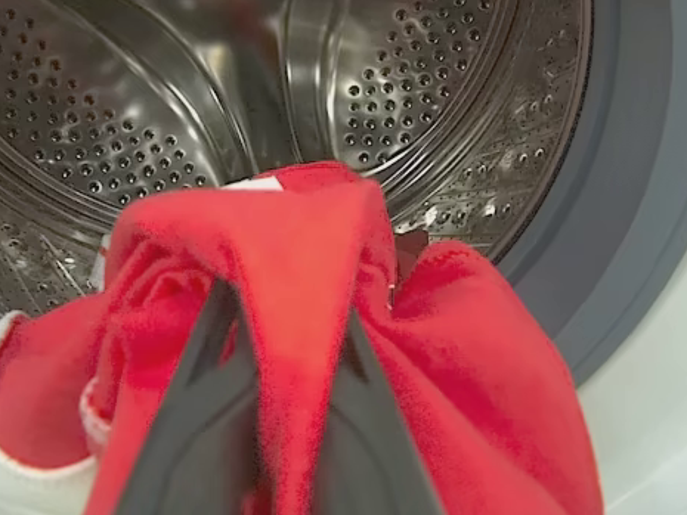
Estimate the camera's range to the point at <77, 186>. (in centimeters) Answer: 61.5
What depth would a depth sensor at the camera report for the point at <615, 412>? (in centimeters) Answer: 30.9
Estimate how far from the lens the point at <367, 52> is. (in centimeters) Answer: 56.5
